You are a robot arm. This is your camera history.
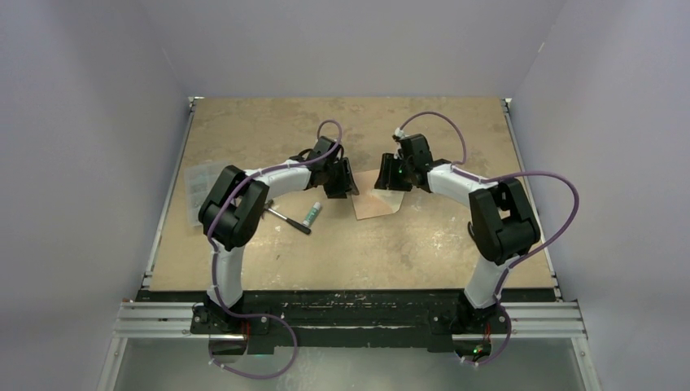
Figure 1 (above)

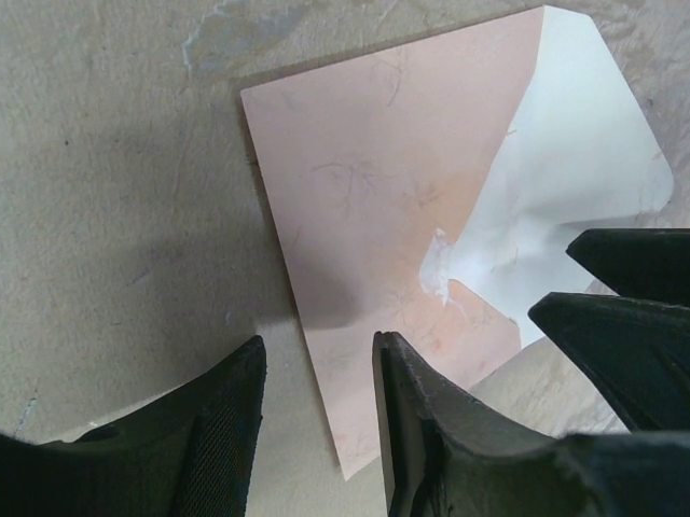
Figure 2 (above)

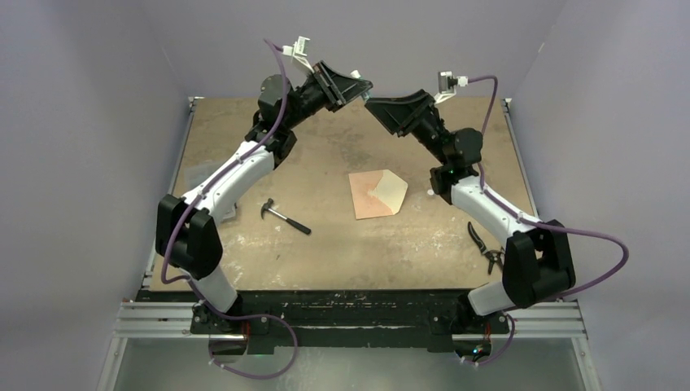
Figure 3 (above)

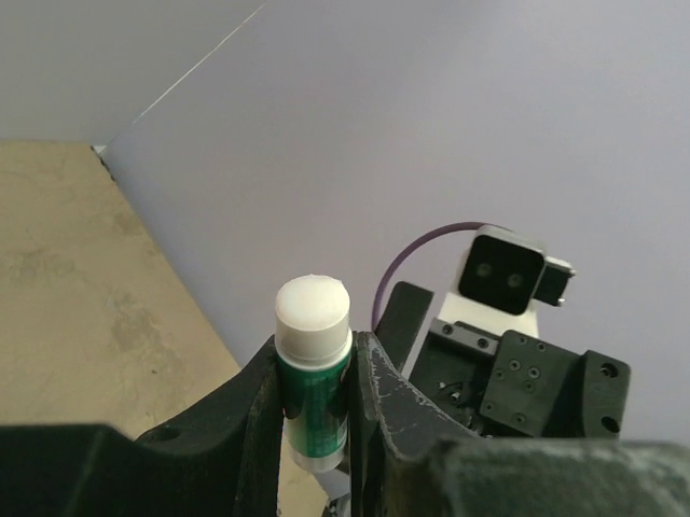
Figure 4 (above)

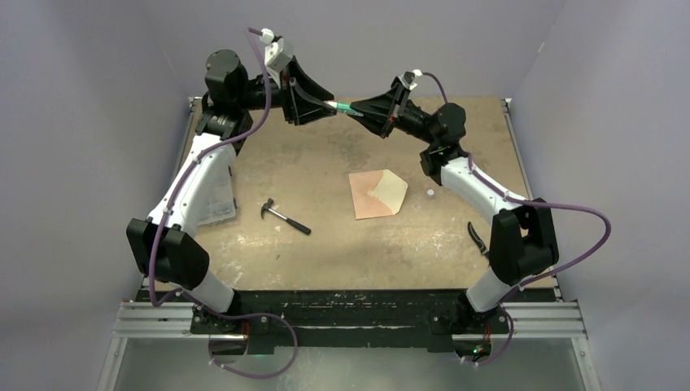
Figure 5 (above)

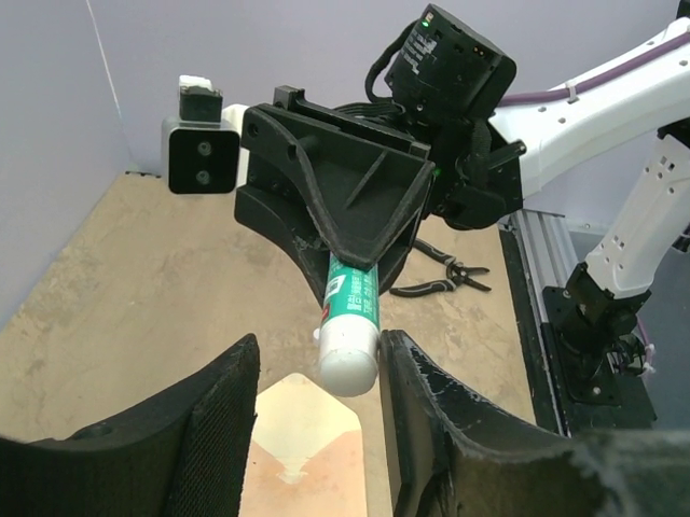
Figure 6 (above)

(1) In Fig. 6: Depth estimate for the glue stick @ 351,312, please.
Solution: ~15cm.
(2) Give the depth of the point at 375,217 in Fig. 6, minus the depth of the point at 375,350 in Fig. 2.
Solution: 3cm.
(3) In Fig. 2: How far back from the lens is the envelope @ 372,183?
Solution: ~15cm.
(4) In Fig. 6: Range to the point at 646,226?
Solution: ~48cm.
